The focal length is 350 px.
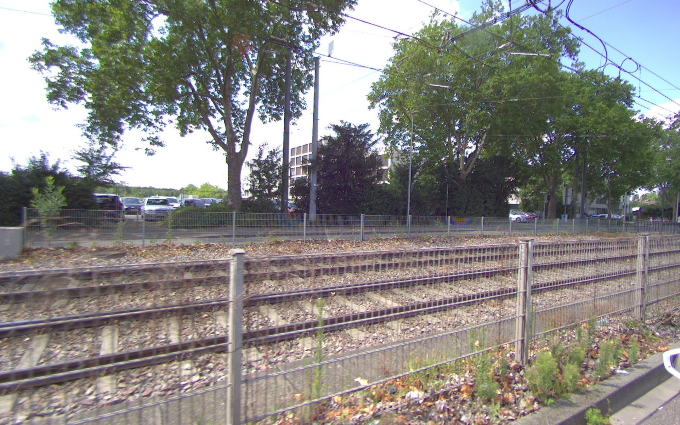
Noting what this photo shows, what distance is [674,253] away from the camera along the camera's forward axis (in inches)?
193

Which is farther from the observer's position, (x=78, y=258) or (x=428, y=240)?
(x=428, y=240)

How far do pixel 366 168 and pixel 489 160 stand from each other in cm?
1725

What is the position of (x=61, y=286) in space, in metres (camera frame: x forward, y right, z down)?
(6.57, -5.30, 1.30)

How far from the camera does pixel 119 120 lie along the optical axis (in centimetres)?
1719

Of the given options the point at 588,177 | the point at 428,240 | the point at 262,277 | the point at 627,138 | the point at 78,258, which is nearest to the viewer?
the point at 262,277

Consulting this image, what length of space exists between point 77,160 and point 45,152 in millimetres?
1454

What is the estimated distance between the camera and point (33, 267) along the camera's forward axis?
779 cm

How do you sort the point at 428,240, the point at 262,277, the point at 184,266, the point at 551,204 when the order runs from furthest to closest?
the point at 551,204 > the point at 428,240 > the point at 184,266 > the point at 262,277

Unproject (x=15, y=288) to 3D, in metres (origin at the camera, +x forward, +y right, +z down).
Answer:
(6.25, -5.88, 1.27)

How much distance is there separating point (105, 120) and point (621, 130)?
4102cm

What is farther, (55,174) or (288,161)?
(288,161)

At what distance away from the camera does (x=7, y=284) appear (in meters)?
6.31

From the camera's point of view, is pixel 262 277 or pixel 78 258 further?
pixel 78 258

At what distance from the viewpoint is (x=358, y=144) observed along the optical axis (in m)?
24.6

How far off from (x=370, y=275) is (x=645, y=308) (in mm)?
4683

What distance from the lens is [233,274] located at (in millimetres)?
8026

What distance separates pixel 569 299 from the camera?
6.37 metres

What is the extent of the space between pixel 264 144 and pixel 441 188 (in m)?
16.8

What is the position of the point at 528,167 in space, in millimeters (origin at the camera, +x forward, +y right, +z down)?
(35821, 19142, -4674)

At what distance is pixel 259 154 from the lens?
21632 millimetres

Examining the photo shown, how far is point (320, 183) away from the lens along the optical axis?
2410 centimetres

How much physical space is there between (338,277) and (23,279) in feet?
19.6
